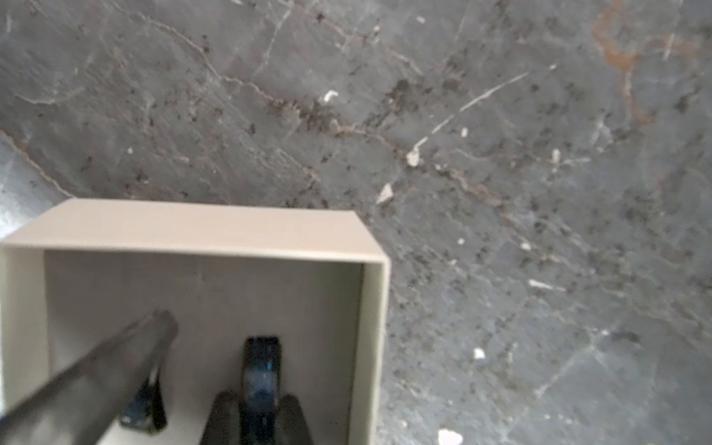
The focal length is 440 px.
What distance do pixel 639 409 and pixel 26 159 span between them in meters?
0.20

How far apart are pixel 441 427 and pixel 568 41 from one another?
110 mm

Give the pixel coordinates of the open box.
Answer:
(191, 224)

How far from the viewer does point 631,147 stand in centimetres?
13.9

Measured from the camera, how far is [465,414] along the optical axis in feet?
0.49

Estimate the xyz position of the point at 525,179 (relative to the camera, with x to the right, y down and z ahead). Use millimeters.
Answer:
(46, -12, 134)

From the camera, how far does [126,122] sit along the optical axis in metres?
0.10

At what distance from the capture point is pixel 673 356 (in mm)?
161

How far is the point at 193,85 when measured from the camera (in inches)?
4.14

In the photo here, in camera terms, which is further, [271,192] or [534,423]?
[534,423]

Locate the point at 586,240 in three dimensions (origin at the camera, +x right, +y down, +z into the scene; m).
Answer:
(0.064, 0.003, 0.144)

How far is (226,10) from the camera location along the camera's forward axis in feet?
0.34

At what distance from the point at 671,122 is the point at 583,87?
2.8 centimetres

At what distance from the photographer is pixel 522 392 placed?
15.3cm

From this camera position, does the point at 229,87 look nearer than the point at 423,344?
Yes

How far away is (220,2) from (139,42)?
23mm

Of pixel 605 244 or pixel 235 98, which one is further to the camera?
pixel 605 244

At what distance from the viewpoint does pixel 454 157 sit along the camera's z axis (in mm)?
128
